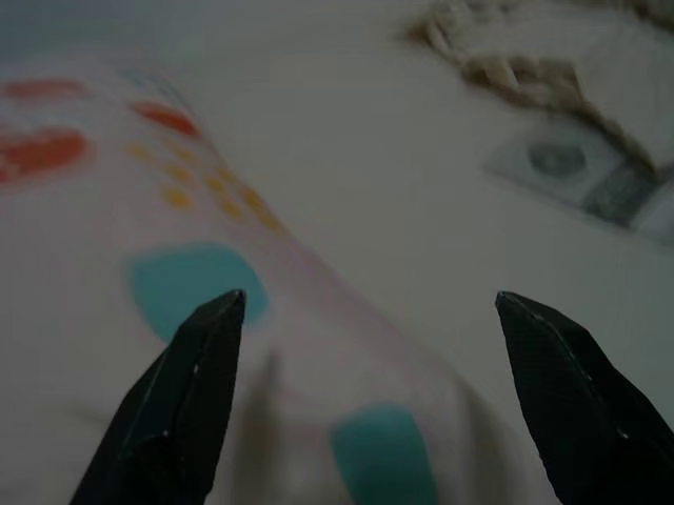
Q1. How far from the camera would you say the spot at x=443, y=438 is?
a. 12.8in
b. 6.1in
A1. b

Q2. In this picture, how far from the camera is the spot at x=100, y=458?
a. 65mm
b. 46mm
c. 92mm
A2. a

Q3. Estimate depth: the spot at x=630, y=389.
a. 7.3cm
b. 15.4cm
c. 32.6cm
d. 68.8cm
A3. a

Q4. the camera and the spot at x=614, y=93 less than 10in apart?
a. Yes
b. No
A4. b

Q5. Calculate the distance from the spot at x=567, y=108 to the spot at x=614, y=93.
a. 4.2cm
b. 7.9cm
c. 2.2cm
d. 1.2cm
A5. a

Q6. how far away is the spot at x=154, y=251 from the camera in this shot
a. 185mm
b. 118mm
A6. a

